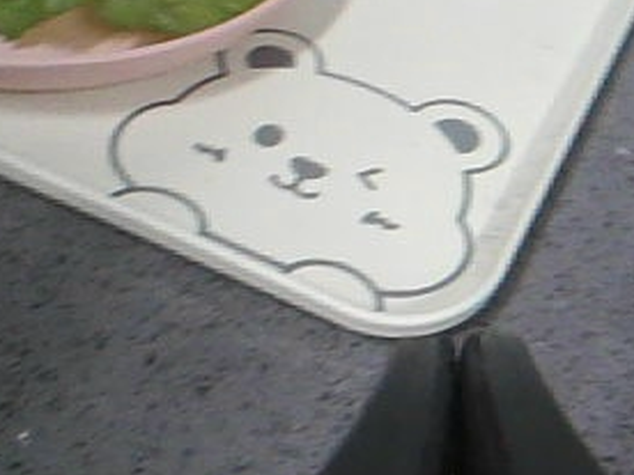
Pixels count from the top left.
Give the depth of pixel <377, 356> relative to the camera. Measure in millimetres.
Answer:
313 millimetres
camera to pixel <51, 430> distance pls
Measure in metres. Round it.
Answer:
0.29 metres
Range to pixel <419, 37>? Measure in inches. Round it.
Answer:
16 inches
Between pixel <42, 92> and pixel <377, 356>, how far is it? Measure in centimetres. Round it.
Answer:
14 centimetres
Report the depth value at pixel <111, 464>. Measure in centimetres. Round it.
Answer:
28 centimetres
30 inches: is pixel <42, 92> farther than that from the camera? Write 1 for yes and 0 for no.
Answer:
0
